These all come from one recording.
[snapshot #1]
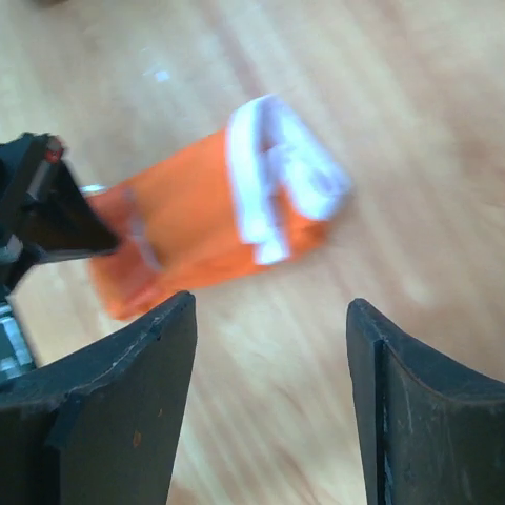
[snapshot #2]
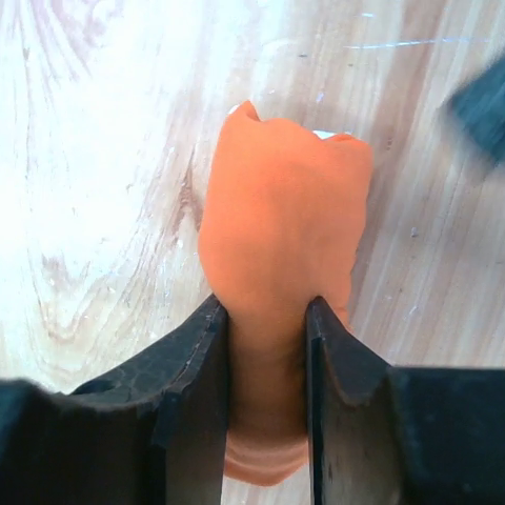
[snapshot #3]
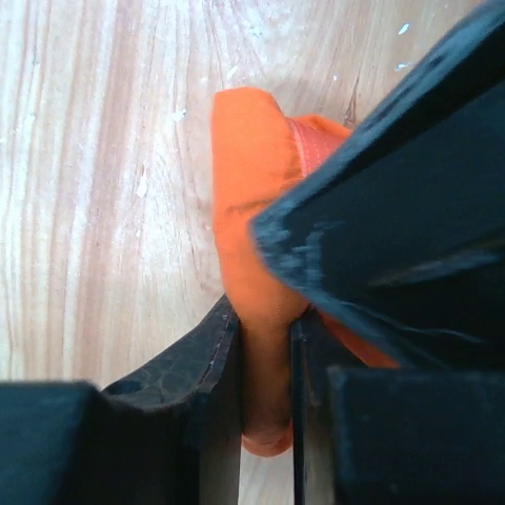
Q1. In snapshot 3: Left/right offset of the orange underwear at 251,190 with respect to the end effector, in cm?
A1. Something like 0.2 cm to the left.

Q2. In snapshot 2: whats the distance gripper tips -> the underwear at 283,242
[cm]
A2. I'd put it at 3.7 cm.

